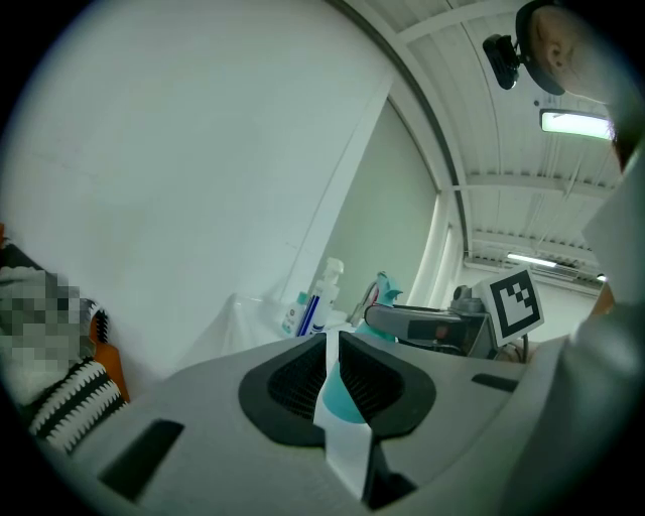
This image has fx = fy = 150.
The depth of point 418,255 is 165.1cm.
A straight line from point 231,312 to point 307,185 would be 47.9cm long.
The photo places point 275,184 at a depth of 43.9cm.
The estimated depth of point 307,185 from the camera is 50.5cm.
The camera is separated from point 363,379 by 7.6cm.
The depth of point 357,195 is 85.7cm.
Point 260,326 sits 38.3cm from the camera.
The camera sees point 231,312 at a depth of 38.5cm.
